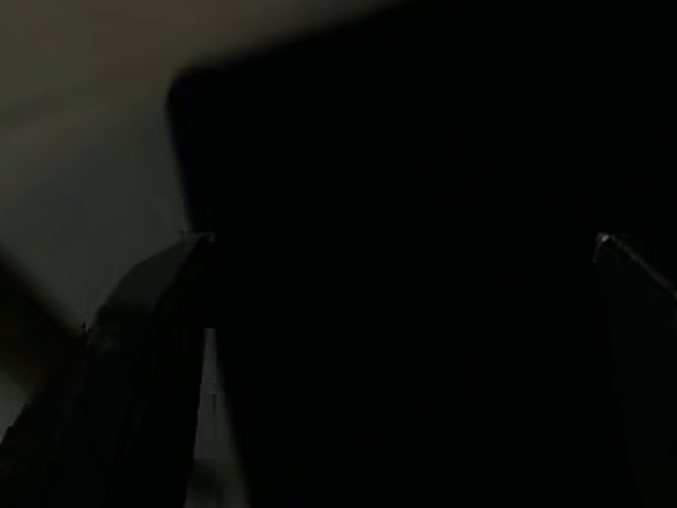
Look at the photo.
Compared with the spot at <635, 386>, is the spot at <398, 3> farther from the camera?
Yes
How far is the spot at <170, 213> to the spot at <47, 88>, in centimeters? A rough figure will do. Answer in a sentence.
The vector from the spot at <170, 213> to the spot at <47, 88> has a length of 23 centimetres.
Are the camera and the spot at <170, 213> separated by more than 200 centimetres?
No
How much distance lies between the spot at <90, 429> and the spot at <635, 386>, point to point, in centimeters? A rough figure will do. Answer in a sentence.
The 3D distance between the spot at <90, 429> and the spot at <635, 386> comes to 6 centimetres.
How far is the spot at <302, 27> from where the picture was taken, in centimeters? A rough figure will do. Answer in a sentence.
From where the picture was taken, the spot at <302, 27> is about 86 centimetres away.
Does the spot at <90, 429> fall at a range of less than 13 centimetres from the camera?
Yes
